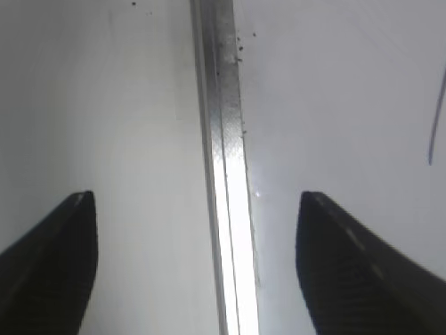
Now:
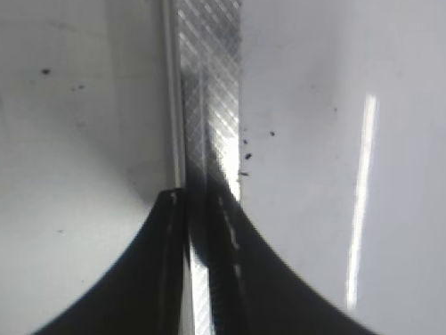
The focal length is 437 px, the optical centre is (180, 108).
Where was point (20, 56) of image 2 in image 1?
out of view
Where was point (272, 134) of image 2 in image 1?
[254, 35]
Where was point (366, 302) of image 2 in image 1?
[335, 169]
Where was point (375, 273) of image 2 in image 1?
[337, 144]
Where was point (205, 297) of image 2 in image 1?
[218, 139]
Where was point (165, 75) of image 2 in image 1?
[194, 1]
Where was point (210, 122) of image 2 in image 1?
[217, 23]
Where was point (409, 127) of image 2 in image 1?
[342, 38]
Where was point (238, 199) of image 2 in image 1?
[236, 74]
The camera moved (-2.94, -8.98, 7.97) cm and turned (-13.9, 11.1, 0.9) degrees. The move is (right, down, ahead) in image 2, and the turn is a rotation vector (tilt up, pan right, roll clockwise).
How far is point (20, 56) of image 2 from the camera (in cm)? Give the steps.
In image 1: out of view, so can't triangulate
Depth ≈ 10.0 cm
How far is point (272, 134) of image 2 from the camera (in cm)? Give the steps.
In image 1: (254, 35)
Lens distortion: small
Without the rotation = (254, 35) rotated by (13.9, -11.1, -0.9) degrees = (168, -80)
Disparity in y = -80 - 134 = -214 px
Pixels from centre = -80 - 108 = -188 px
Depth = (focal length * move down - pixels from centre * move ahead) / disparity = (437 * (-8.98) - (-188) * 7.97) / (-214) = (-3924.26 - (-1498.36)) / (-214) = -2425.9 / (-214) = 11.3 cm
